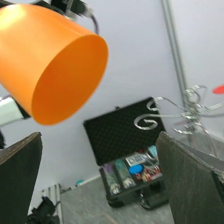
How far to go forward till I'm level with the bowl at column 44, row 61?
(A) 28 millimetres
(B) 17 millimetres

A

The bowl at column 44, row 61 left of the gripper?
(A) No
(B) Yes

B

